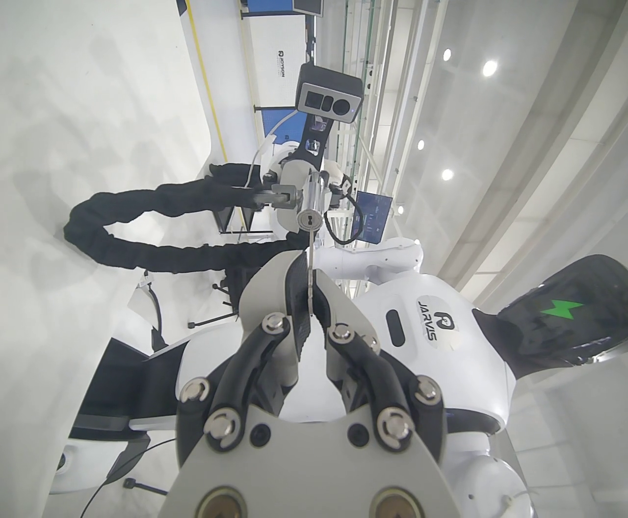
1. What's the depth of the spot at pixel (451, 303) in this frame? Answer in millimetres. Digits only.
414
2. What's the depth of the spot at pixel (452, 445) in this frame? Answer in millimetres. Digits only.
325
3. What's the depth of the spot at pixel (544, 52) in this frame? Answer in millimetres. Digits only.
2421
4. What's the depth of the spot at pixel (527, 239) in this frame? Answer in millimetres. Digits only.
3627
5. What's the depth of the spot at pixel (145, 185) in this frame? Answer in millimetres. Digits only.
343
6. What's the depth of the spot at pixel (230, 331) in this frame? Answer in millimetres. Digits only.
535
